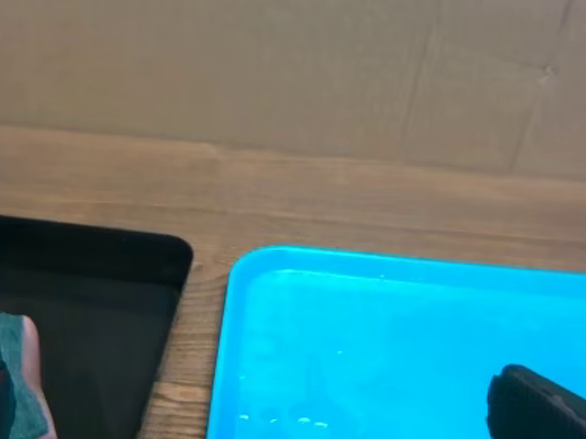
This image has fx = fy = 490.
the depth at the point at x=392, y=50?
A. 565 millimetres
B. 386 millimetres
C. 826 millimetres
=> A
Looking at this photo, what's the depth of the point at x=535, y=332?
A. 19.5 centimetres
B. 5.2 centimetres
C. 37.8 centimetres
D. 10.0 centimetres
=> C
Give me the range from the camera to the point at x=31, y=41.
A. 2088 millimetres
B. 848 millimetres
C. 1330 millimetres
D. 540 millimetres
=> D
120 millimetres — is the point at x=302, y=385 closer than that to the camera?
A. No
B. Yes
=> A
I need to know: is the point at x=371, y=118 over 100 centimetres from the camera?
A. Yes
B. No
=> B
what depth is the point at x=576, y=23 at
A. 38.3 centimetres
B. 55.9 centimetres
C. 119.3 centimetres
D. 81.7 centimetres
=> B
